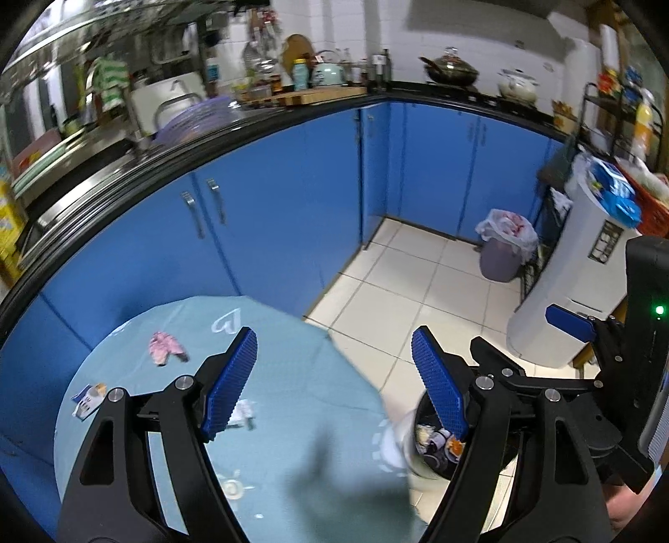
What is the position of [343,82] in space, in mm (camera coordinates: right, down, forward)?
(52, -1007, 1126)

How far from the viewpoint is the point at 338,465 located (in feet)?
0.66

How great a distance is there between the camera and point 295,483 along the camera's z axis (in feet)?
0.61

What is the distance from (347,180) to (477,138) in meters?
0.68

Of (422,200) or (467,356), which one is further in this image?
(422,200)

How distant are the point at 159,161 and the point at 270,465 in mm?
525

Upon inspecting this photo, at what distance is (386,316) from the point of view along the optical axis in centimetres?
106.4

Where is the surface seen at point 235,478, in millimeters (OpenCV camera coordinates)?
(-102, 218, 187)

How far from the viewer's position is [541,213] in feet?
3.25

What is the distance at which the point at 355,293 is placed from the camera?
116.9 cm

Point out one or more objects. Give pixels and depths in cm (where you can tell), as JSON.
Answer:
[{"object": "crumpled pink wrapper", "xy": [165, 349], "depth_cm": 30.0}, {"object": "flat printed packet", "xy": [88, 400]}, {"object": "tall white appliance", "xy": [565, 293]}, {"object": "round counter", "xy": [293, 376], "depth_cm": 28.2}, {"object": "small white scrap", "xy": [245, 414], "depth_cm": 24.6}]

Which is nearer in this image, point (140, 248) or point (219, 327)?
point (219, 327)

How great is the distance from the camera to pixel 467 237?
135.1 centimetres

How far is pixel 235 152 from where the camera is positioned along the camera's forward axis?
0.50 m

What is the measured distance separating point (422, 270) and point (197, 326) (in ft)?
3.69

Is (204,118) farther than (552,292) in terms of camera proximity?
No

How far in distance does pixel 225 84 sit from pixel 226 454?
1183 millimetres

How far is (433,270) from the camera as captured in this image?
125.0 cm
